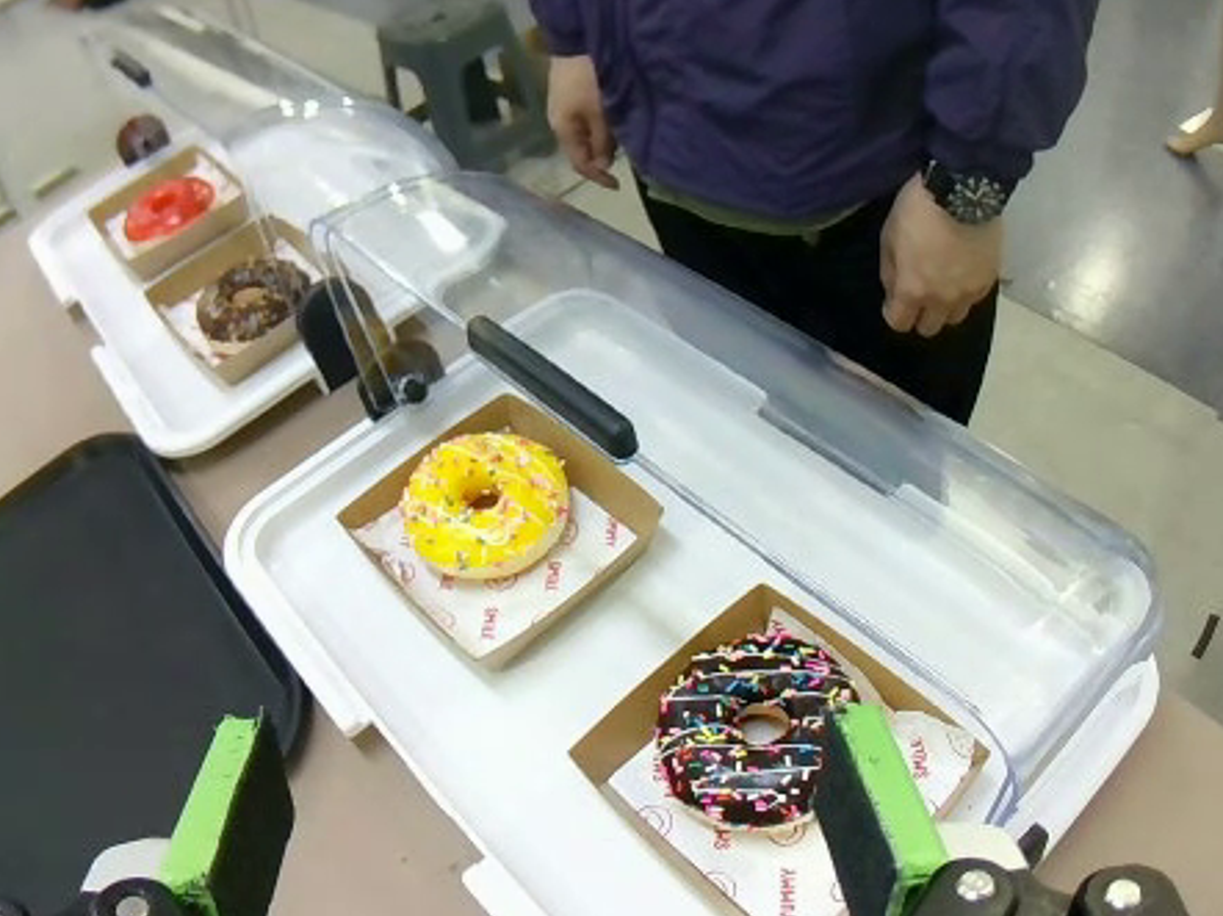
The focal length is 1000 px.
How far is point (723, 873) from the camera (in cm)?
41.3
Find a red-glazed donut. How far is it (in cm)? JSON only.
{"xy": [167, 203], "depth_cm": 86.5}
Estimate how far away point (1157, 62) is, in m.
2.427
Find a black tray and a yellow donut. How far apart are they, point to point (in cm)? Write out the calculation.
Black tray: pixel (70, 646), depth ≈ 56.1 cm
Yellow donut: pixel (488, 499), depth ≈ 56.4 cm
Difference across the image ≈ 29.2 cm
Depth difference = 56.4 - 56.1 = 0.3 cm
Straight-line distance = √(difference across the image² + depth difference²) = √(29.2² + 0.3²) = 29.2 cm
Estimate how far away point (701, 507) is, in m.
0.546
